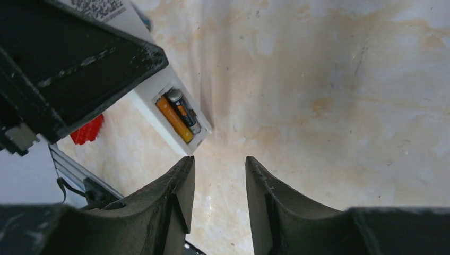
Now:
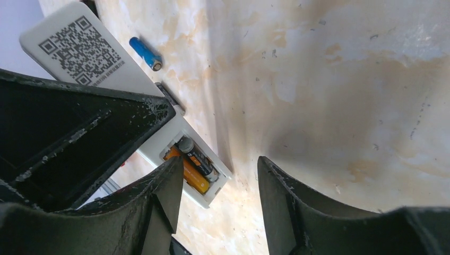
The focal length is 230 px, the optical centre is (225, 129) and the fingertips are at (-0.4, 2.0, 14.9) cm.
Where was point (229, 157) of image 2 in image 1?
[210, 113]
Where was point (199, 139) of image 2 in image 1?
[186, 93]
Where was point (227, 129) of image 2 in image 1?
[210, 86]
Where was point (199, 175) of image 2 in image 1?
[184, 125]
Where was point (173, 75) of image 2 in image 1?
[161, 39]
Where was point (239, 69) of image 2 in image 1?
[226, 29]
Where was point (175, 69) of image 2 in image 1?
[164, 33]
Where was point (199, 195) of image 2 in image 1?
[183, 143]
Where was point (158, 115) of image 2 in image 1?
[154, 60]
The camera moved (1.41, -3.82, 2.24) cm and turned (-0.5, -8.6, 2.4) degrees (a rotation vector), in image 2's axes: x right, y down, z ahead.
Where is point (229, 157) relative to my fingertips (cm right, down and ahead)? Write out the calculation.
In image 1: (210, 113)
Lens distortion: small
Without the rotation = (210, 113) rotated by (0.5, 8.6, -2.4) degrees = (244, 111)
Disparity in y = 111 − 157 = -46 px
Pixels from centre = 111 − 129 = -18 px
Depth = (focal length × move down − pixels from centre × move ahead) / disparity = (230 × (-3.82) − (-18) × 2.24) / (-46) = (-878.6 − (-40.32)) / (-46) = -838.28 / (-46) = 18.2 cm
Right of the camera = (x − centre x) × depth / focal length = (229 − 225) × 18.2 / 230 = 0.3 cm
Down from the camera = (y − centre y) × depth / focal length = (157 − 129) × 18.2 / 230 = 2.2 cm
Offset = (right, down, depth) − fingertips = (0.3, 2.2, 18.2) − (-0.4, 2.0, 14.9) = (0.7, 0.2, 3.3) cm
Between the fingers? no
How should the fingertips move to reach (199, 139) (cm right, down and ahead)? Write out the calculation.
In image 1: (186, 93)
Lens distortion: small
Without the rotation = (186, 93) rotated by (0.5, 8.6, -2.4) degrees = (219, 92)
Disparity in y = 92 − 139 = -47 px
Pixels from centre = 92 − 129 = -37 px
Depth = (focal length × move down − pixels from centre × move ahead) / disparity = (230 × (-3.82) − (-37) × 2.24) / (-47) = (-878.6 − (-82.88)) / (-47) = -795.72 / (-47) = 16.9 cm
Right of the camera = (x − centre x) × depth / focal length = (199 − 225) × 16.9 / 230 = -1.9 cm
Down from the camera = (y − centre y) × depth / focal length = (139 − 129) × 16.9 / 230 = 0.7 cm
Offset = (right, down, depth) − fingertips = (-1.9, 0.7, 16.9) − (-0.4, 2.0, 14.9) = (-1.5, -1.3, 2.0) cm
Between the fingers? no
